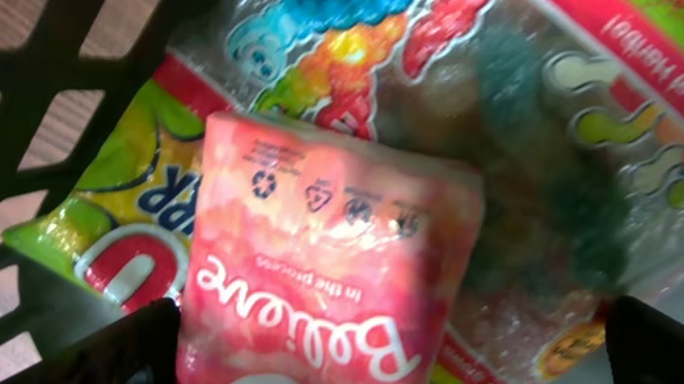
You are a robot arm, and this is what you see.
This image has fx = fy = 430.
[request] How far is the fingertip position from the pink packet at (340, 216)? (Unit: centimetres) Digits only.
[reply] 3.4
